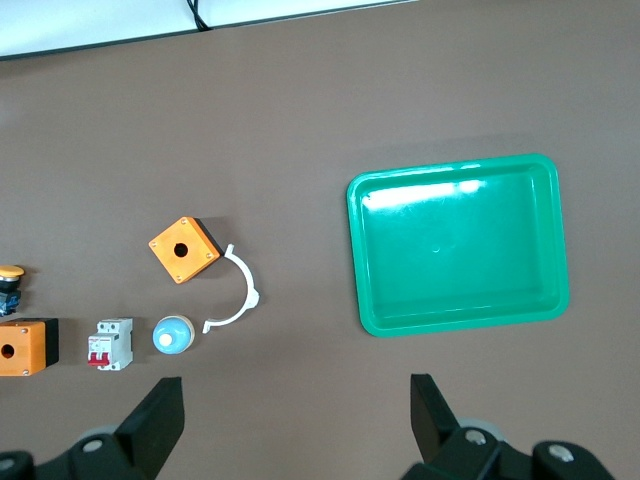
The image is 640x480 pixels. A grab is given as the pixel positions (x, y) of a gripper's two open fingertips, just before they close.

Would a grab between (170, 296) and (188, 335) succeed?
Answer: No

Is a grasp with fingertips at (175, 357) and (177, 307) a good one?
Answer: Yes

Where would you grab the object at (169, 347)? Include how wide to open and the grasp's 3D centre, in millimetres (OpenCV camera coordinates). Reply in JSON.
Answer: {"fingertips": [[163, 312], [189, 353]], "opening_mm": 80, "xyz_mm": [-241, 151, 638]}

